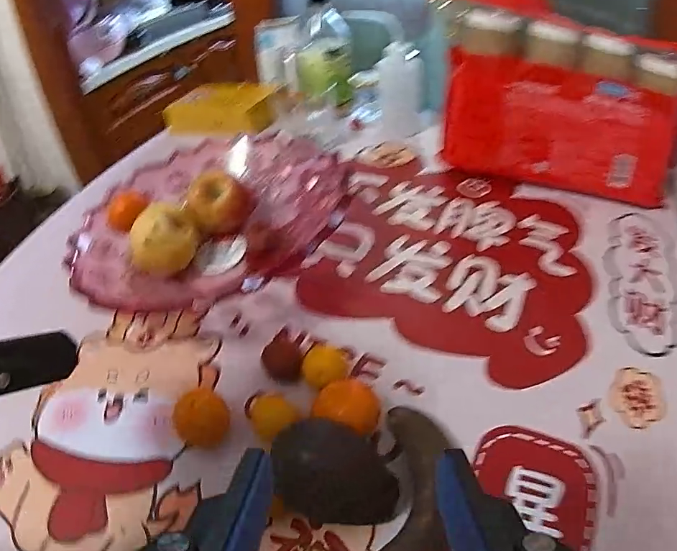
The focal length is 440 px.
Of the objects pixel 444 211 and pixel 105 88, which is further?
pixel 105 88

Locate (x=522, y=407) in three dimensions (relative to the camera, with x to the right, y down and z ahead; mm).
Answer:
(130, 90, 281)

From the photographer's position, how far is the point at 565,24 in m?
0.374

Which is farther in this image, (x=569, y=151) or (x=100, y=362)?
(x=569, y=151)

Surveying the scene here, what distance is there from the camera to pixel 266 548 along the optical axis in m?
0.226

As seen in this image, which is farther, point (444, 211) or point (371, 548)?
point (444, 211)

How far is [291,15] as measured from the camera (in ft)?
2.211

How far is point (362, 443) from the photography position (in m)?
0.218

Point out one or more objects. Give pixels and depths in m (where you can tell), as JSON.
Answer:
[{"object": "pink glass bowl", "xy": [100, 288]}, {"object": "blackened banana", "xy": [424, 497], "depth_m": 0.217}, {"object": "dark avocado", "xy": [334, 480], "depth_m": 0.206}]

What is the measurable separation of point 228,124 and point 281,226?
290 mm

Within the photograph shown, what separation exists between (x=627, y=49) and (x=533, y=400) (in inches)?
15.41

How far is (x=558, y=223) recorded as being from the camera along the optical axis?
1.416 feet

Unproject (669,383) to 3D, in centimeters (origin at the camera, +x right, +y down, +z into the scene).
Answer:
(27.1, 7.7, 27.7)

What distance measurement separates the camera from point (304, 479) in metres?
0.208

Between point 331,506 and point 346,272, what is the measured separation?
0.226 metres

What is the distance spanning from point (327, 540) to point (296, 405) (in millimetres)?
100

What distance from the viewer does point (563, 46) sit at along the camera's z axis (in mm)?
376

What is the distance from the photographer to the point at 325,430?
8.60 inches
